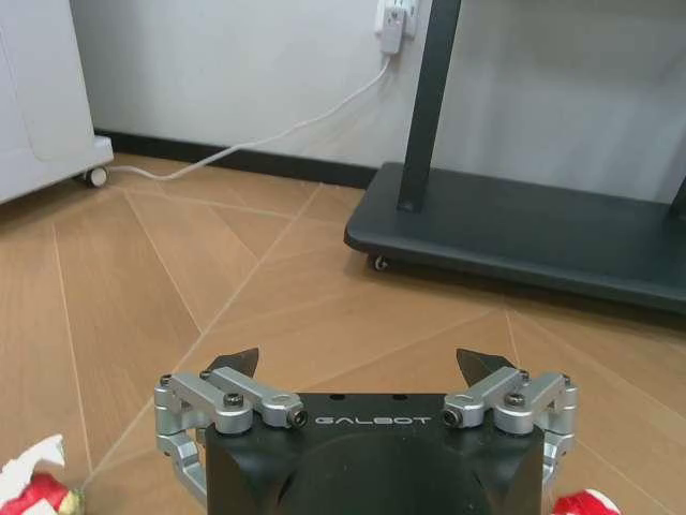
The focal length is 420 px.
Question: I need to know which is nearer the camera, pixel (169, 33) or the wrapper near (33, 487).
Answer: the wrapper near (33, 487)

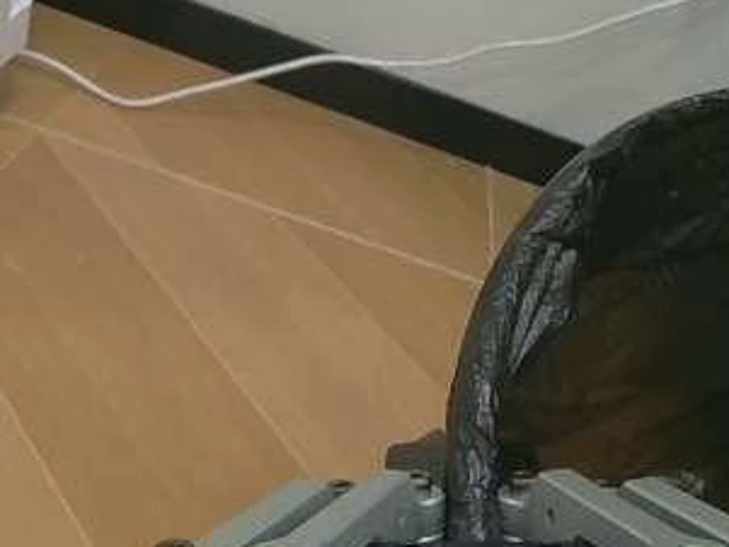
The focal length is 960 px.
Question: I need to know which is nearer the camera, pixel (265, 243) or pixel (691, 56).
Answer: pixel (265, 243)

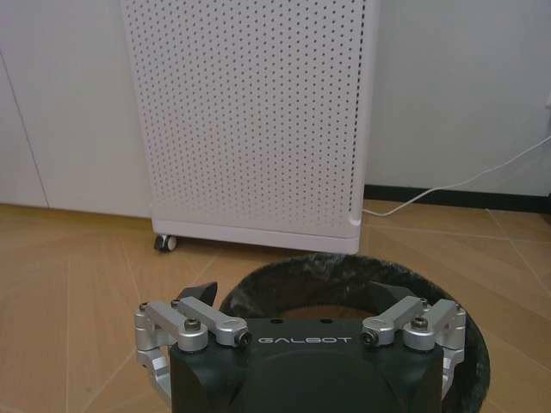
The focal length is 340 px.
Question: I need to know which is nearer the camera, pixel (181, 243) or pixel (233, 128).
Answer: pixel (233, 128)

